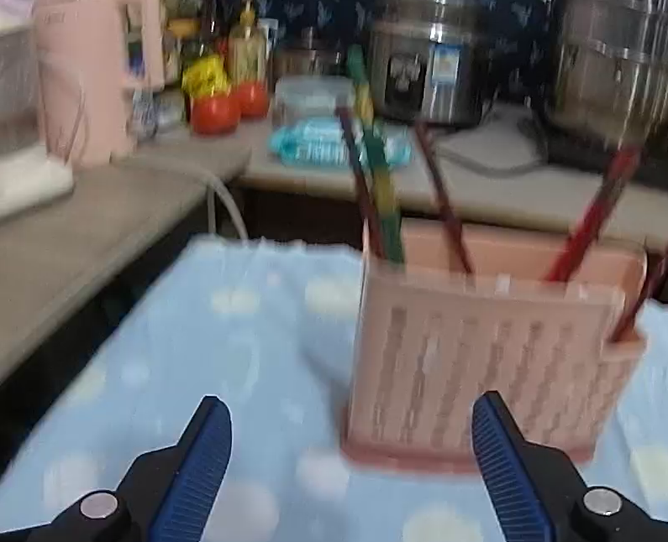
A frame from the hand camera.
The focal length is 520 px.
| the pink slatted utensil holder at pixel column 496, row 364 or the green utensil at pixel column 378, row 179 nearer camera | green utensil |
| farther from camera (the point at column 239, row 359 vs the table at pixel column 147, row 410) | point at column 239, row 359 |
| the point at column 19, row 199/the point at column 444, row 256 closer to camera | point at column 444, row 256 |
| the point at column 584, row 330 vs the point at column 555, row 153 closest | point at column 584, row 330 |
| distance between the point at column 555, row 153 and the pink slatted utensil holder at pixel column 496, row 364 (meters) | 0.65 |
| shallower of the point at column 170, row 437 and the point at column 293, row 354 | point at column 170, row 437 |
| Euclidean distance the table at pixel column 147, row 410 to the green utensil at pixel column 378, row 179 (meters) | 0.24 |
